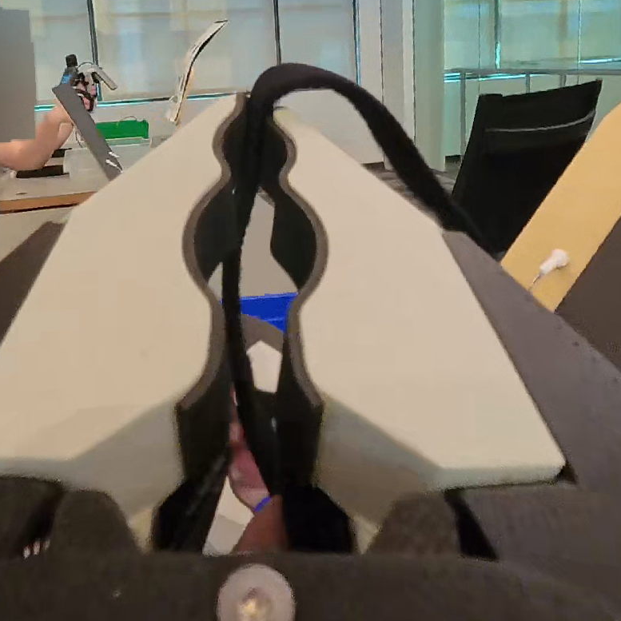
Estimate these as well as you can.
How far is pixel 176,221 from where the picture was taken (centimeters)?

9.4 cm

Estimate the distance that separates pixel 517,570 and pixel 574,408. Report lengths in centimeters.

2.3 cm

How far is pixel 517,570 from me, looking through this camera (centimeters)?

6.0 cm

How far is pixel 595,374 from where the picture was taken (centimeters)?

8.0 cm

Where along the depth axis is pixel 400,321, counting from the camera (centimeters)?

8.3 cm

